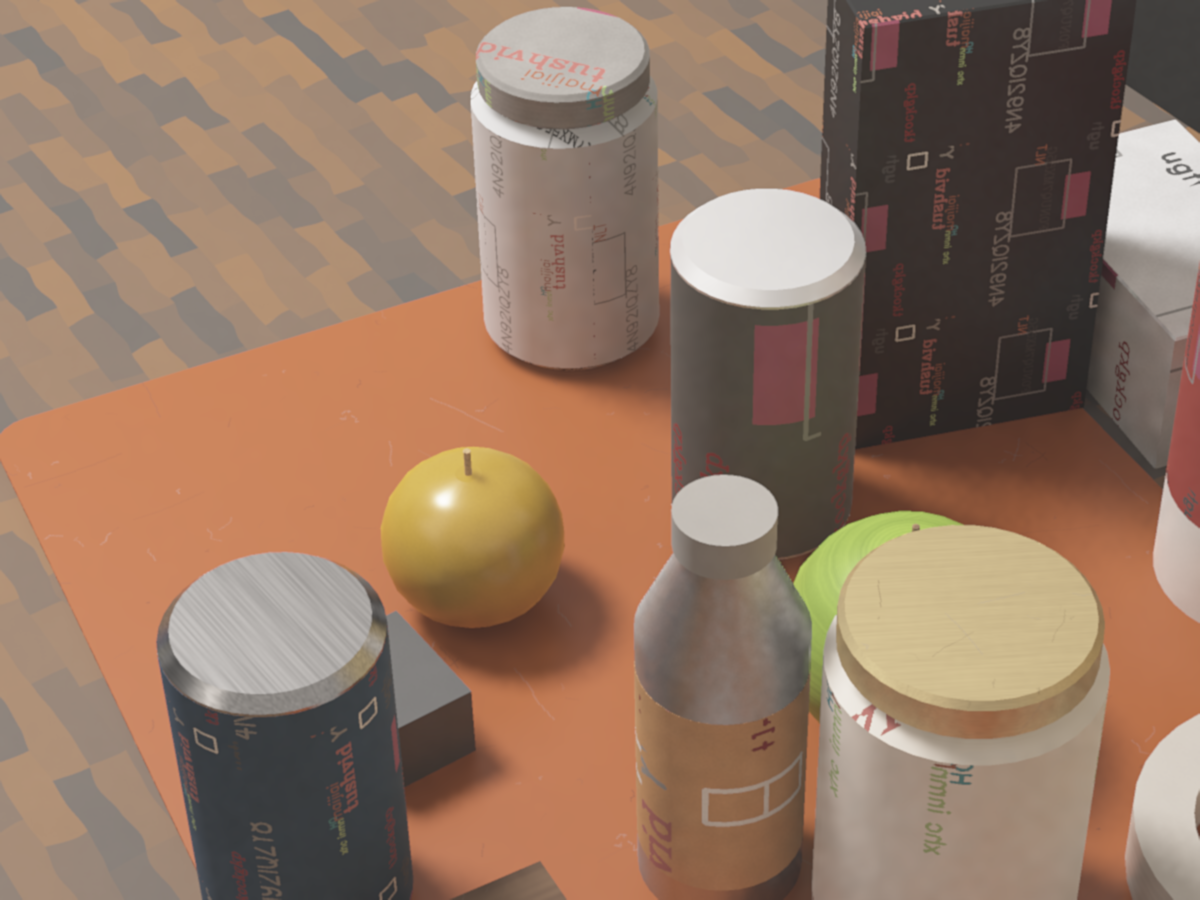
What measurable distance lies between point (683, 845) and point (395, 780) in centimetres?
9.1

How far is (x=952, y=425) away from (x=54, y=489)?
338 millimetres

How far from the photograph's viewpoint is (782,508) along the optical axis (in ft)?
3.024

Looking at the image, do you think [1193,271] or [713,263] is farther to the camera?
[1193,271]

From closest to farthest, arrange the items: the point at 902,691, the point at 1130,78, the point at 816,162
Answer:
the point at 902,691 → the point at 816,162 → the point at 1130,78

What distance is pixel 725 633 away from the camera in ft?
2.450

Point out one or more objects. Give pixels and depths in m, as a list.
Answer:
- can (287,732): 0.733 m

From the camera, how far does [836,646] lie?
2.445 feet

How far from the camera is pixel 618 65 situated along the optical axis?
3.144ft

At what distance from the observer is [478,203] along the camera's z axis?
3.287 feet

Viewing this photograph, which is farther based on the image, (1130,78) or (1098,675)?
(1130,78)

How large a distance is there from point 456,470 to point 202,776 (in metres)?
0.177

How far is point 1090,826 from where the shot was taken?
0.845m

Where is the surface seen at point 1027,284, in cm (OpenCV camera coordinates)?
(15.6, -6.0, 95.7)

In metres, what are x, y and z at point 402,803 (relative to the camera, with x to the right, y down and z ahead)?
(-0.060, 0.107, 0.795)

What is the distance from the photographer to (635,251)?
3.273 feet

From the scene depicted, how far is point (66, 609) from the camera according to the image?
93.4cm

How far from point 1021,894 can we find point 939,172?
0.273 metres
